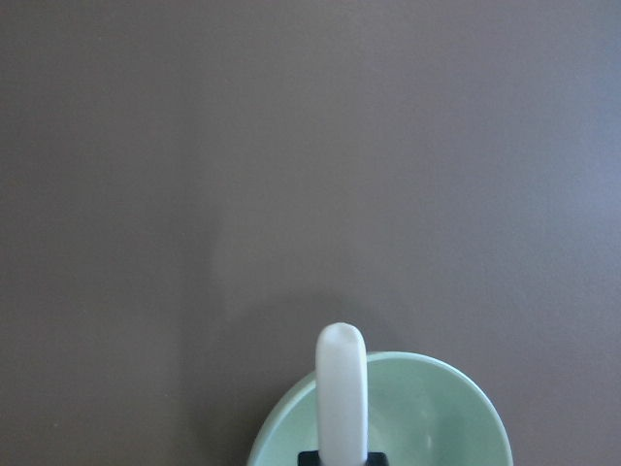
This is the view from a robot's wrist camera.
The camera's distance to the surface at (x=481, y=351) is greater than its distance to the surface at (x=81, y=386) by six centimetres.
The distance from the camera to the surface at (x=570, y=73) comes out to thirty-one centimetres.
From the camera's viewpoint, the farther of the surface at (x=358, y=281) and the surface at (x=600, y=382) is the surface at (x=600, y=382).
The distance from the camera to the surface at (x=451, y=195) comes out to twenty-nine centimetres.
Straight-line distance, the surface at (x=570, y=73) to the surface at (x=358, y=281): twenty-one centimetres.
